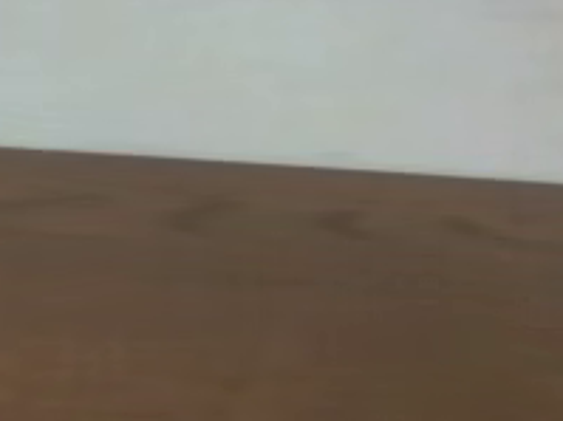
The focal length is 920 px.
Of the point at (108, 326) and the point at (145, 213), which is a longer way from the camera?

point at (145, 213)

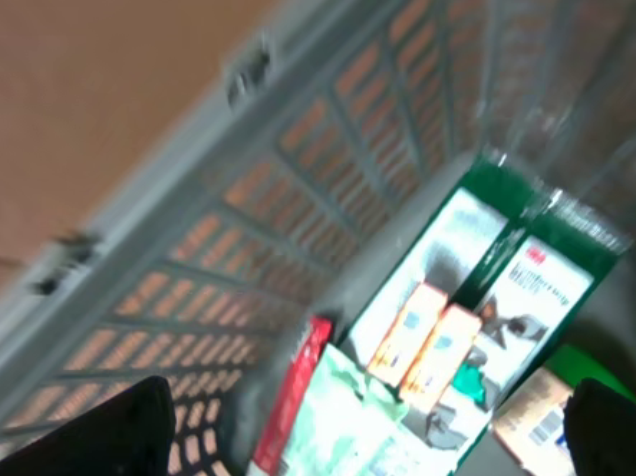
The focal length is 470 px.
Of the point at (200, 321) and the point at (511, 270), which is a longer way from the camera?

point at (511, 270)

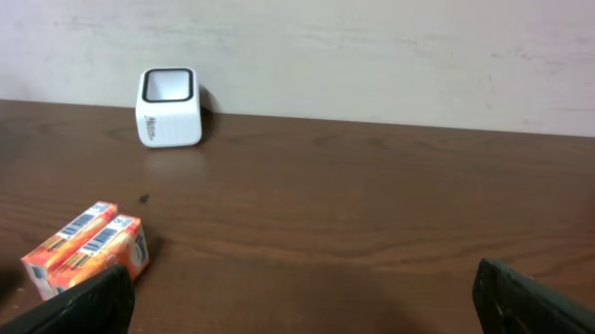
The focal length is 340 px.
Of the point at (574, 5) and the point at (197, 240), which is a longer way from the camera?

point at (574, 5)

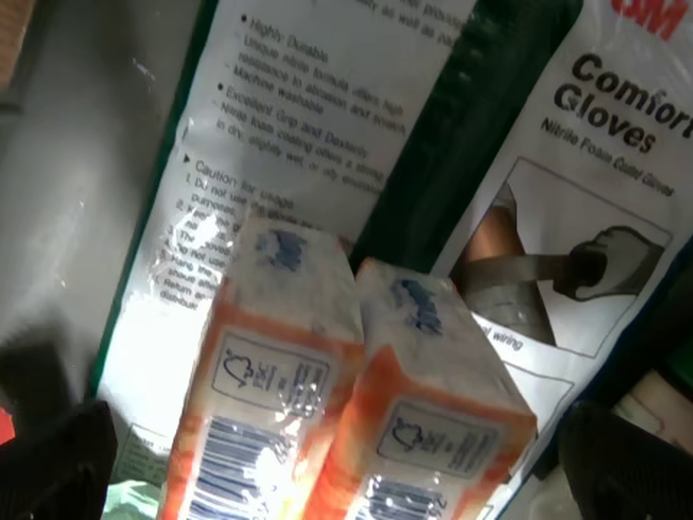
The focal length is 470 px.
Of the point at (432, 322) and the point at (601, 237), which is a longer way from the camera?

point at (601, 237)

